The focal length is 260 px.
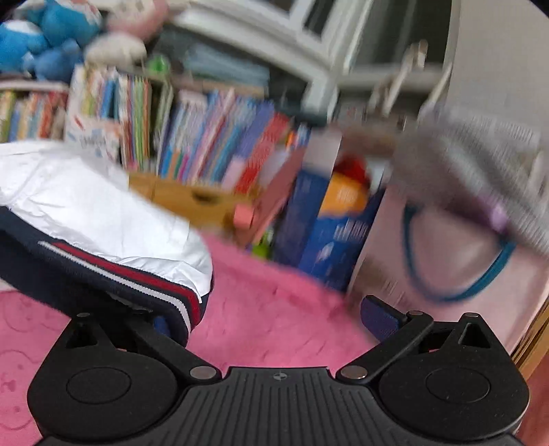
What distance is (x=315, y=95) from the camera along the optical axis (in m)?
0.74

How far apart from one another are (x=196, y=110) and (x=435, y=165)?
0.45 metres

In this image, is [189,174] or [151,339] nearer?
[151,339]

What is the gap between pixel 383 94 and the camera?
20.90 inches

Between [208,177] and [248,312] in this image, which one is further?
[208,177]

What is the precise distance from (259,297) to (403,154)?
0.28 m

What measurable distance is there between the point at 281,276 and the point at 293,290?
2.9 centimetres

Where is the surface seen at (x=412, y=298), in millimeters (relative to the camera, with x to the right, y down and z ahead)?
(163, 76, 279)

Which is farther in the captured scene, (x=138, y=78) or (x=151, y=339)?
(x=138, y=78)

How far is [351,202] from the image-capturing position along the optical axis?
0.37 metres

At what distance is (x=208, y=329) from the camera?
0.24 meters

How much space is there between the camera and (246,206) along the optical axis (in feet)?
1.71

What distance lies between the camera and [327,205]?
36.9 centimetres

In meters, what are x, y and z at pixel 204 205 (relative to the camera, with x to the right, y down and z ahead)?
(-0.161, -0.066, 0.527)

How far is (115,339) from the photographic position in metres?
0.07

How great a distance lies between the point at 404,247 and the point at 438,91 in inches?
13.51

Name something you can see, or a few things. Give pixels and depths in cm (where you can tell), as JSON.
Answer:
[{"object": "pink blanket", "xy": [268, 302], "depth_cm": 32.6}, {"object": "jacket", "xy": [86, 220]}]

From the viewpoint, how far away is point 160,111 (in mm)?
468
